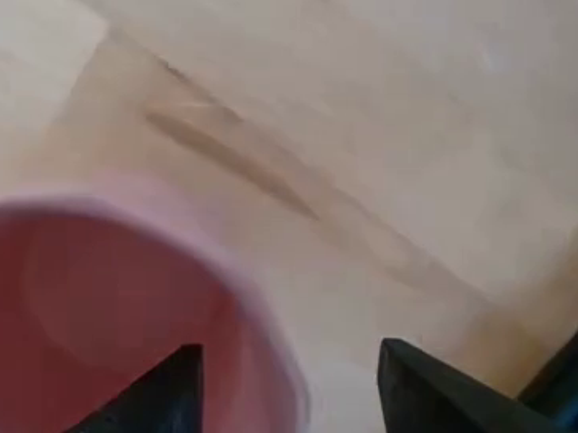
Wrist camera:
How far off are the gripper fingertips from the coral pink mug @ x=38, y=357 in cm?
11.2cm

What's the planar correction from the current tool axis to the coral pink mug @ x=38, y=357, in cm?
left by 8.3cm; down by 3.5cm

